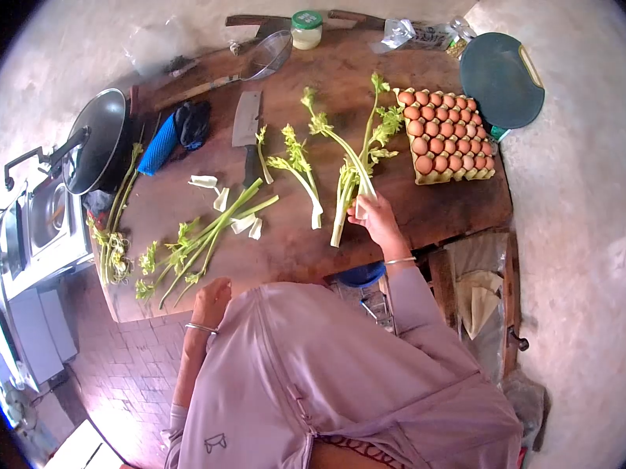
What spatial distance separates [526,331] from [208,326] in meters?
1.12

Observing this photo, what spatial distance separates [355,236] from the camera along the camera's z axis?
585mm

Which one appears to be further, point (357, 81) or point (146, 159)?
point (357, 81)

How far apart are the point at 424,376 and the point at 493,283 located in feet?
2.27

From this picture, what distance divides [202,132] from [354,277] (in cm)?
89.9

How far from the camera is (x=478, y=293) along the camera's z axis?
2.082ft

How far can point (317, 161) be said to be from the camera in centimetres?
58.5

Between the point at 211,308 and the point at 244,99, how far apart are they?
20.58 inches

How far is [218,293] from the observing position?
408 mm

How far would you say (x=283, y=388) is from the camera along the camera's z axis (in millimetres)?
209

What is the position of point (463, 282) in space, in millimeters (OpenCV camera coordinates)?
(462, 150, 630)

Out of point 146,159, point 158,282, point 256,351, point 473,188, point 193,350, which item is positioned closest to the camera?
point 256,351

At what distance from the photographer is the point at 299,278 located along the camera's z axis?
1.897ft

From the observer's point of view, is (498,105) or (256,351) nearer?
(256,351)

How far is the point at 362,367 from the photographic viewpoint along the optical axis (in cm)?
21.4

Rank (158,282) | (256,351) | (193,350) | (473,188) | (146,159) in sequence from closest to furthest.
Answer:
(256,351) → (193,350) → (146,159) → (158,282) → (473,188)

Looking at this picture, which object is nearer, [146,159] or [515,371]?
[146,159]

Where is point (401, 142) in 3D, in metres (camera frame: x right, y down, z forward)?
(0.233, -0.247, 0.579)

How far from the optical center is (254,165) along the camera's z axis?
1.835 ft

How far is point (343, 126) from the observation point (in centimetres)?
57.6

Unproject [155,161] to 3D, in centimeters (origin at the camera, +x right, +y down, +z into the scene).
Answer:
(-41.6, -19.0, 51.2)

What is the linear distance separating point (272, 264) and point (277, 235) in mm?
72

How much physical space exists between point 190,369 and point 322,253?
1.288 feet
